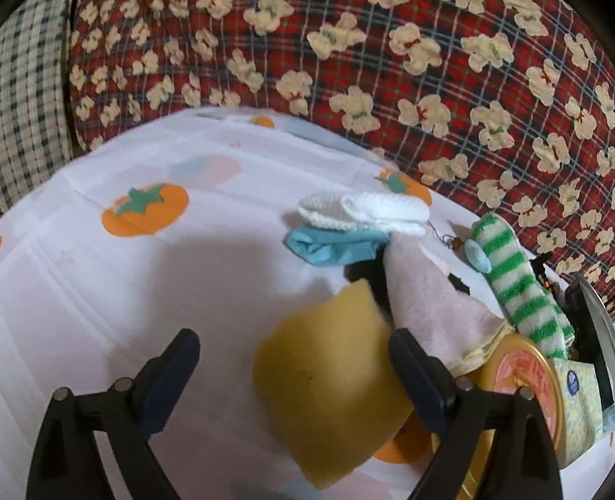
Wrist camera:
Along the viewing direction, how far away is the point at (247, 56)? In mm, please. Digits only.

303

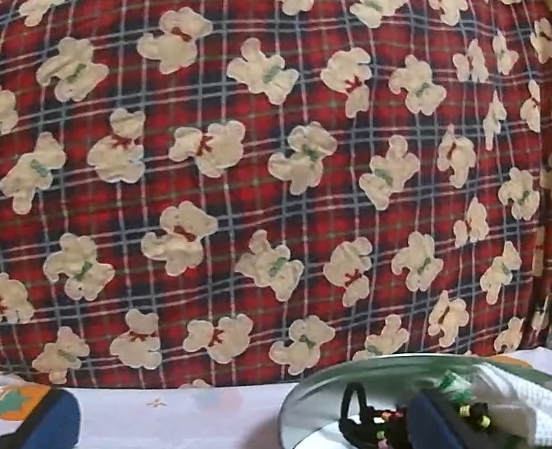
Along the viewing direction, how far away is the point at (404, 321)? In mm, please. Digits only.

467

